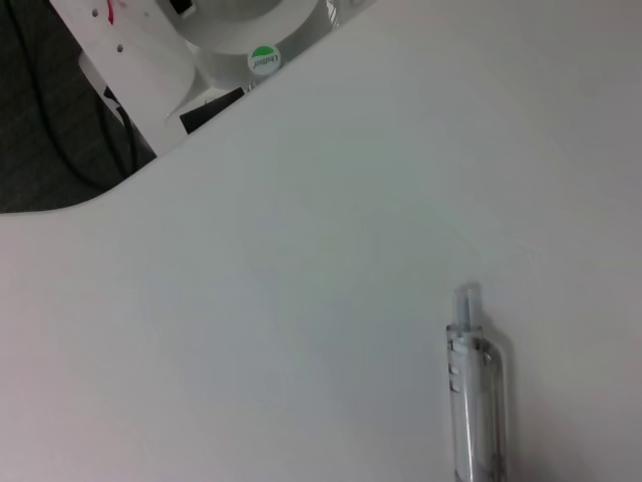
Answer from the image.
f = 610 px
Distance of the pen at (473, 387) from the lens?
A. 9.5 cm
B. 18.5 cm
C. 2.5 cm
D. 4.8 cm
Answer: B.
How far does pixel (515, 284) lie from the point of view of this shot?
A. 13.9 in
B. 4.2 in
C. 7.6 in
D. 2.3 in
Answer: C.
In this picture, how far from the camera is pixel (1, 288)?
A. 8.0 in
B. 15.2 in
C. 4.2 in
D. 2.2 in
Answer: A.
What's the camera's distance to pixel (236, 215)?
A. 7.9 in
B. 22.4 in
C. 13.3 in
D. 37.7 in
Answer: A.
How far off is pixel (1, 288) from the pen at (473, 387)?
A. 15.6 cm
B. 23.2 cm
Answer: A.
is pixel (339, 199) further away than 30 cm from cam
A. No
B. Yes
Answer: A.
